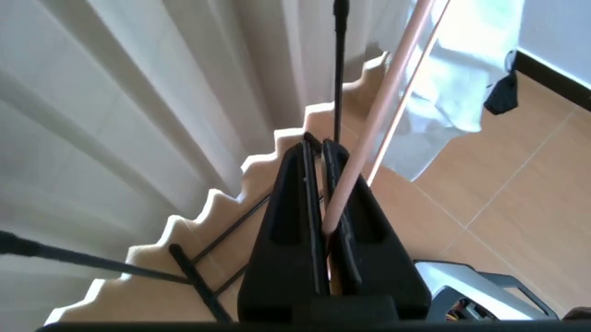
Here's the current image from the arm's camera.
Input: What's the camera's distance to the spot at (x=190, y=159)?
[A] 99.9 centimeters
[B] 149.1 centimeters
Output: [A]
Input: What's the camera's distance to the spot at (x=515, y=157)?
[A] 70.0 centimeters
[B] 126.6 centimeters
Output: [B]
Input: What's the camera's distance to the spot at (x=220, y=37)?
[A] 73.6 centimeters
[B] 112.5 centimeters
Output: [A]
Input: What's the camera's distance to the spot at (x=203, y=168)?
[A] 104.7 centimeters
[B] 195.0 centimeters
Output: [A]
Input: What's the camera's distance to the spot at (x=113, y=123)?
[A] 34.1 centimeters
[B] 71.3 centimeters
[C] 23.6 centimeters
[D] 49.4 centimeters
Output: [B]
